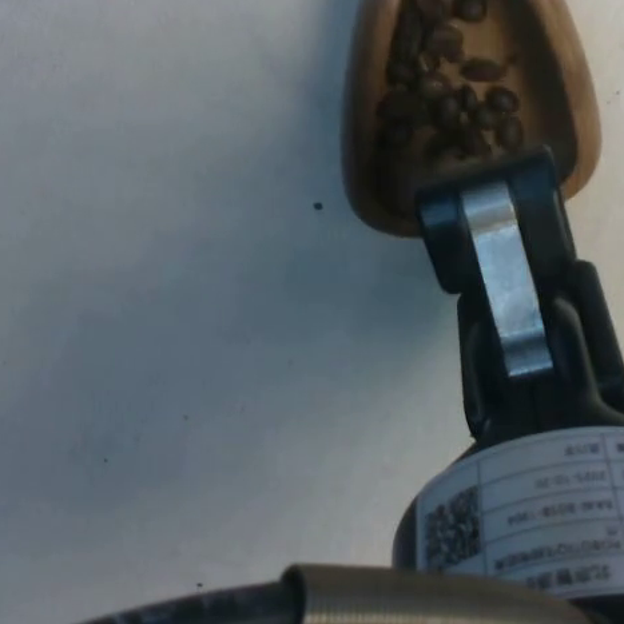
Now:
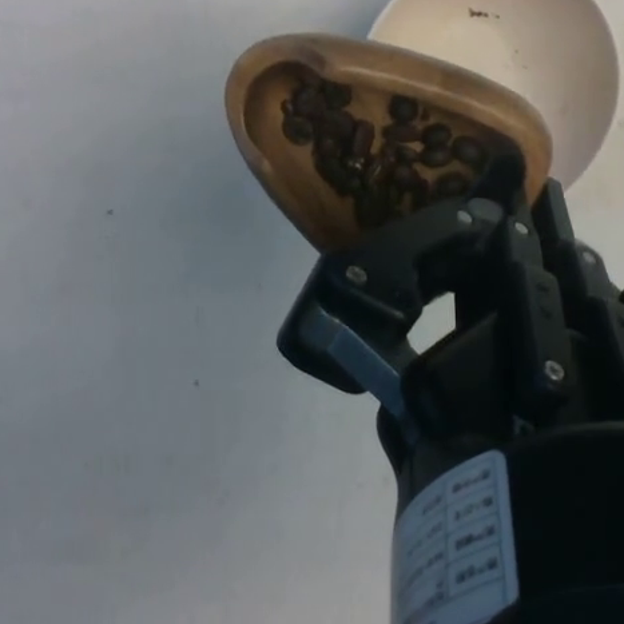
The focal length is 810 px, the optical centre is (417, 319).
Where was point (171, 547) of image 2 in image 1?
out of view
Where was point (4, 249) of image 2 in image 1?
[347, 412]
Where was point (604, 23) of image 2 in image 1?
out of view
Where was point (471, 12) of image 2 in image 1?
out of view
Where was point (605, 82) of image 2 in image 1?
out of view
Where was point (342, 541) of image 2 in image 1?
out of view
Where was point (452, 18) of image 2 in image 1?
out of view
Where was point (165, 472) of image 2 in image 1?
out of view
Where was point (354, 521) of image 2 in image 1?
out of view
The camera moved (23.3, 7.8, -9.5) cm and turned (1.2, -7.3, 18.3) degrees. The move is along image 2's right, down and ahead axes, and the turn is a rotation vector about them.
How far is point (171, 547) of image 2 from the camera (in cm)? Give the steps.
Same point in image 1: out of view, so can't triangulate
Depth ≈ 51.4 cm
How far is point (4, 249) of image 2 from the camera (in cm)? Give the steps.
Same point in image 1: (347, 412)
Lens distortion: small
Corrected for the turn = (347, 412) rotated by (-1.2, 7.3, -18.3) degrees = (484, 430)
Shift in x = 484 − 4 = 480 px
Pixels from centre = 484 − 417 = 67 px
Depth = (focal length × move right − pixels from centre × move ahead) / shift = (810 × 23.3 − 67 × (-9.5)) / 480 = (18873 − (-636.5)) / 480 = 19509.5 / 480 = 40.6 cm
